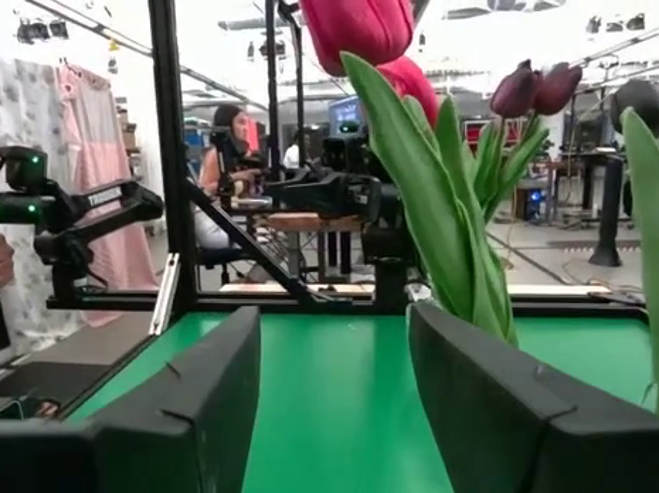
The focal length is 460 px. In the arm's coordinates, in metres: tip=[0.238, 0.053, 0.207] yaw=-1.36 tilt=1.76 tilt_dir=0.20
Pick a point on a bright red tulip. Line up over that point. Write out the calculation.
Bright red tulip: at (363, 27)
Going straight down, the gripper lands: below the picture
Error right in the picture ≈ 0.014 m
Error up in the picture ≈ 0.035 m
Picture right, in the arm's axes = (cos(yaw), sin(yaw)) = (cos(-1.36), sin(-1.36)) = (0.209, -0.978)
Picture up, in the arm's axes = (-sin(yaw), cos(yaw)) = (0.978, 0.209)
Move = error right · picture right + error up · picture up = 0.014 · (0.209, -0.978) + 0.035 · (0.978, 0.209) = (0.037, -0.006) m
Target = tip + move = (0.238, 0.053) + (0.037, -0.006) = (0.275, 0.047) m
Distance to move = √(0.037² + (-0.006)²) = 0.037 m
Lined up to begin with (within 0.02 m)? 0.037 ≥ 0.02, so no
